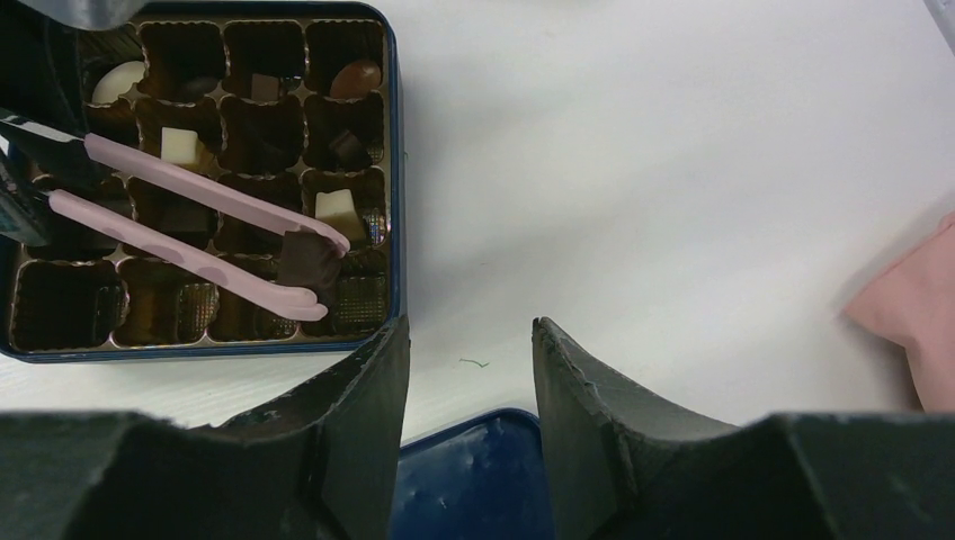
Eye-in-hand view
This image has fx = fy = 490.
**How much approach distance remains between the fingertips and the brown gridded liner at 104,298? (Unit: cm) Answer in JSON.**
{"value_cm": 7.6}

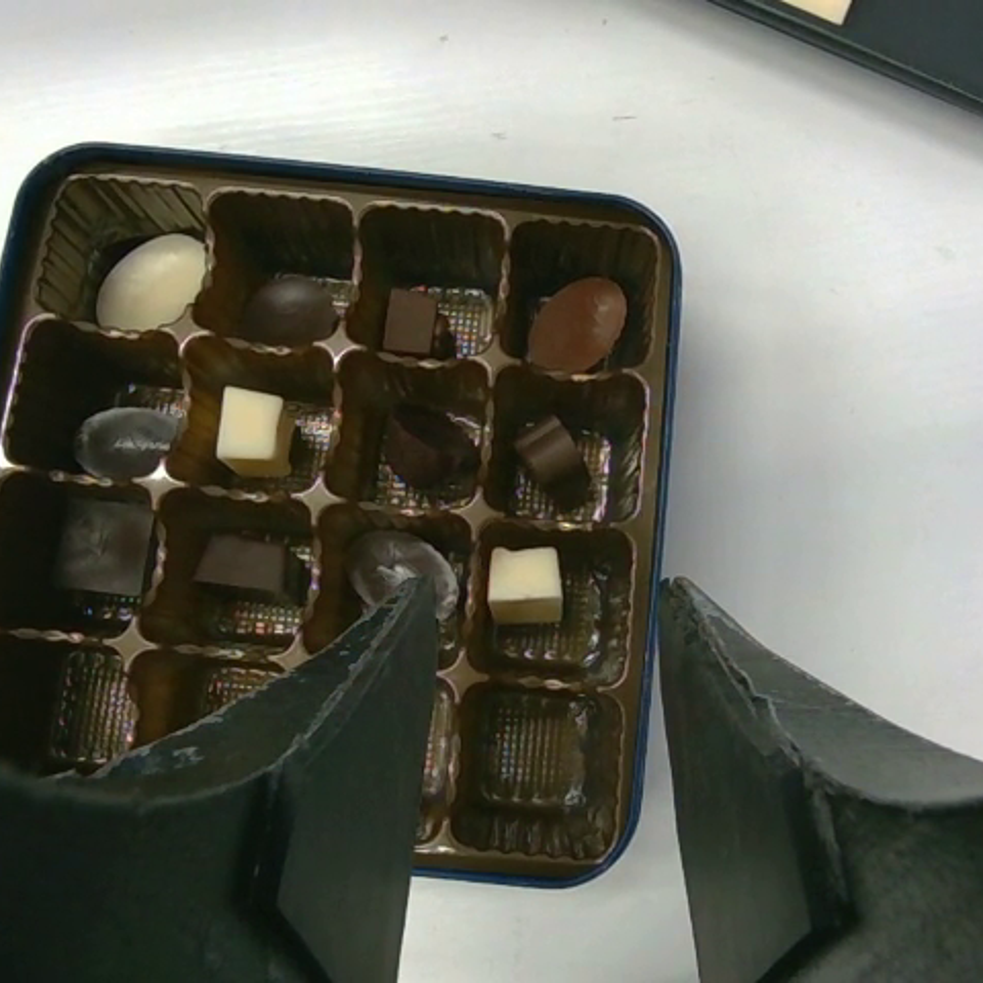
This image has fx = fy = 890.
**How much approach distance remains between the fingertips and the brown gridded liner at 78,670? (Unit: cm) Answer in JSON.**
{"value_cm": 4.0}

